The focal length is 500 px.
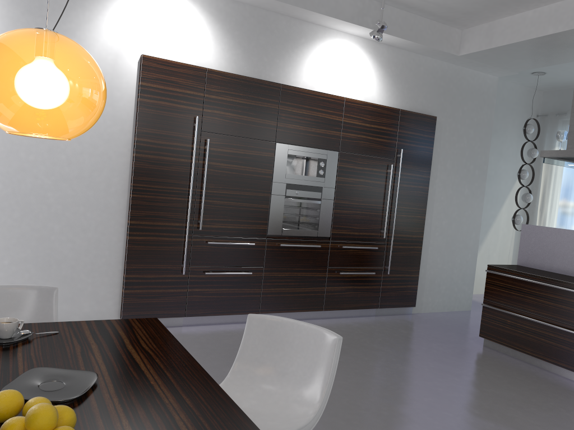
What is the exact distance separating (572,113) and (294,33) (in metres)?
2.93

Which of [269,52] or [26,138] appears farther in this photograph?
[269,52]

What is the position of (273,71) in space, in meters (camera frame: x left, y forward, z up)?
(0.14, 5.09, 1.47)

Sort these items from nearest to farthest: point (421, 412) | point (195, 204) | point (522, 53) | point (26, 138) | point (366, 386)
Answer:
point (421, 412)
point (366, 386)
point (26, 138)
point (195, 204)
point (522, 53)

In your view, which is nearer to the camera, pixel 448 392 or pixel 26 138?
pixel 448 392

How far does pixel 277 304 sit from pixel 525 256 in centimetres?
269

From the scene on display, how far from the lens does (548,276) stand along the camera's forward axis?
15.2ft

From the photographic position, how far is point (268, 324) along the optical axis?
2.46m

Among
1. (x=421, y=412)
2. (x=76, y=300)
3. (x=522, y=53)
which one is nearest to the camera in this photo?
(x=421, y=412)

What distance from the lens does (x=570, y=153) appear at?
5004 millimetres

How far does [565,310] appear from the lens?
4.41m

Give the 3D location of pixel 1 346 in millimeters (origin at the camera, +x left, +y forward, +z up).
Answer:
(1020, 1776, -472)

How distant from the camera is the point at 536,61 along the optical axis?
5826 millimetres

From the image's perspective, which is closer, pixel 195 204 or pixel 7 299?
pixel 7 299

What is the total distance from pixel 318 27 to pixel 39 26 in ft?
8.87

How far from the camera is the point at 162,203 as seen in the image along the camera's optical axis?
4611 millimetres

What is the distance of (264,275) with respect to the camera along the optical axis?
17.0 feet

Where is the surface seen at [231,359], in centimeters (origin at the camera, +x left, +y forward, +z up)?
(45, 407, -119)

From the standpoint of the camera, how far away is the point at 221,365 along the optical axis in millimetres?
3929

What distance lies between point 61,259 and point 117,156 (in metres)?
1.02

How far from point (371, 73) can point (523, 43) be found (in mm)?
1599

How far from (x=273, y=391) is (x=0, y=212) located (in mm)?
2972

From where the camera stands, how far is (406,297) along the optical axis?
619cm
